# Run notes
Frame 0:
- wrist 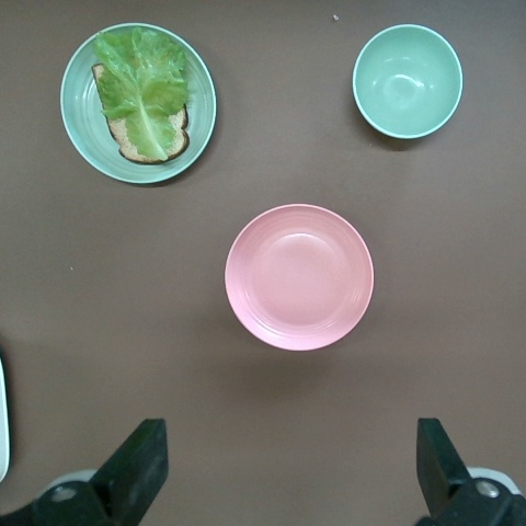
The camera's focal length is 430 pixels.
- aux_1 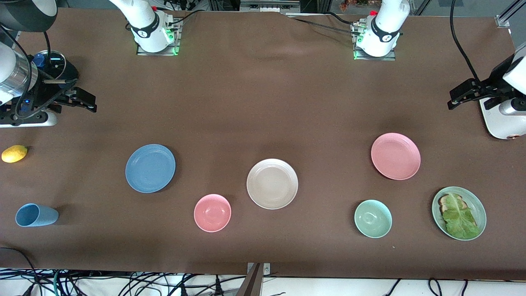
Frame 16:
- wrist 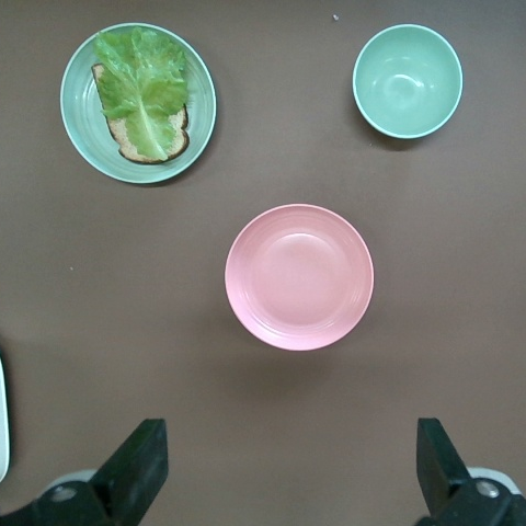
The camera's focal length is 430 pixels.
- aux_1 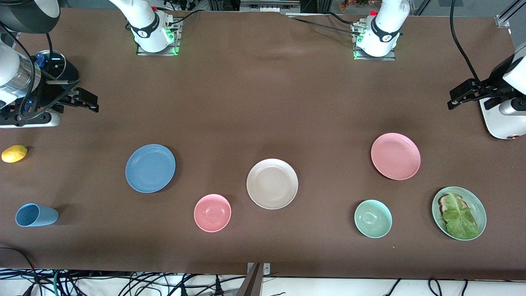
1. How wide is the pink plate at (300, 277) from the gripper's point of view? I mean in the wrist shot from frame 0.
Around 20 centimetres.
